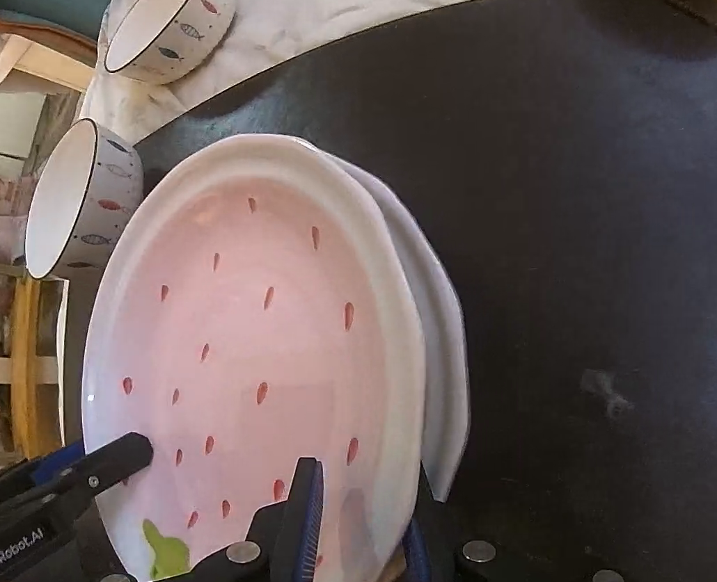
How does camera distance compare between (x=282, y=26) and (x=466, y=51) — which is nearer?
(x=466, y=51)

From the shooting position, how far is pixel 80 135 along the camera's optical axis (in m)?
0.24

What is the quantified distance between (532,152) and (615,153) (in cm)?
3.4

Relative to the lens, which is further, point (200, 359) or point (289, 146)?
point (200, 359)

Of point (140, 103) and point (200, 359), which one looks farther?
point (140, 103)

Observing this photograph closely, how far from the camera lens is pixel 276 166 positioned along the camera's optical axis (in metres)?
0.15

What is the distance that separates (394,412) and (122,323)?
16.5 cm

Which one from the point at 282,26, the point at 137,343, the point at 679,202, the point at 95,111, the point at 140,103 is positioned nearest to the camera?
the point at 679,202

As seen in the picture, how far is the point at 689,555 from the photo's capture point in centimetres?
9.5

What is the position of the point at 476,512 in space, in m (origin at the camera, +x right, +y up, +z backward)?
(0.044, -0.080, -0.138)

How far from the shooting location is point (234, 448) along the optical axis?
15.7cm

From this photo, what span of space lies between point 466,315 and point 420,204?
0.05 meters

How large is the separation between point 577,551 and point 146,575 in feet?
0.59

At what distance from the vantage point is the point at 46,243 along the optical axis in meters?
0.26

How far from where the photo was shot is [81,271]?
9.22 inches

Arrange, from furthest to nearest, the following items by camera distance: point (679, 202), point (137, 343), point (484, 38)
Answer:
point (137, 343) > point (484, 38) > point (679, 202)

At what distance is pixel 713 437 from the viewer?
103mm

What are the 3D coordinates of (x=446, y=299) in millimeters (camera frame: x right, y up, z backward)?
(24, -2, -117)

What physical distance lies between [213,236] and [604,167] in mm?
163

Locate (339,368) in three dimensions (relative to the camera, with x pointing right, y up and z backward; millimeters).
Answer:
(-6, -25, -137)

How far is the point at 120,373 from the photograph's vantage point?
0.647 feet

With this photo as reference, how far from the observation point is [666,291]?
12.2 centimetres

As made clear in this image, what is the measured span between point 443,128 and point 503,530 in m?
0.16
